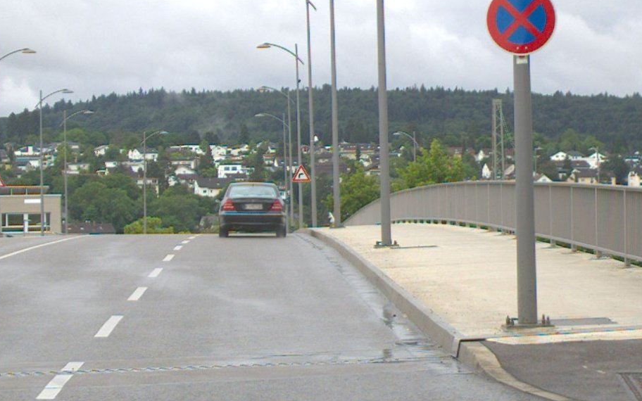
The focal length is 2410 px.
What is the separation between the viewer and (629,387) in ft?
55.4

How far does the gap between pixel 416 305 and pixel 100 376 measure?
8.84 metres

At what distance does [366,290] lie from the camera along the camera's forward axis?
101ft

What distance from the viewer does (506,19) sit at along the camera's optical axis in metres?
20.1

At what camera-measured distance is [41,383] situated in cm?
1776

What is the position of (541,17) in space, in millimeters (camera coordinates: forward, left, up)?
(20109, -1830, 1507)

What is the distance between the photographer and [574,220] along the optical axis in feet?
121

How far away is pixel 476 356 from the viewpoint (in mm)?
19547

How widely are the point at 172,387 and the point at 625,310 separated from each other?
6.91 m

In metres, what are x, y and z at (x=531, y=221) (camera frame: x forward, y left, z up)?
(43.00, -3.73, -0.38)

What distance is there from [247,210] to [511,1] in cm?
3944

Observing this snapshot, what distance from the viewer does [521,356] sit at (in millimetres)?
18379

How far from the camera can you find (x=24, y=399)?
55.0 feet

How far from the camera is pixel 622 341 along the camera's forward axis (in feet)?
63.3

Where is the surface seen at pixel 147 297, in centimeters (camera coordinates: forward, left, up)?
(2928, 211, -118)
